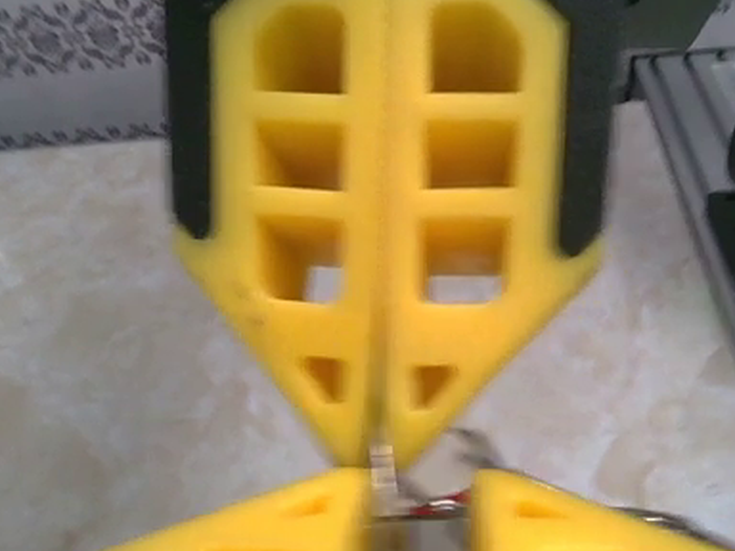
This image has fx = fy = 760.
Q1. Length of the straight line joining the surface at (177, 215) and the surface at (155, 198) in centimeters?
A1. 55.9

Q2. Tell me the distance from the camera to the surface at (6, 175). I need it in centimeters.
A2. 69.0

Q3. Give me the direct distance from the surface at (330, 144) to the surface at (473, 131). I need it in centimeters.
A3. 1.7

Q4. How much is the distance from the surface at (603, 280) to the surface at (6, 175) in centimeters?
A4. 53.0

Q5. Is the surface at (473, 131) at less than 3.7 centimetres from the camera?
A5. no

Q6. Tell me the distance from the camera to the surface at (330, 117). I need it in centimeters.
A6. 8.4

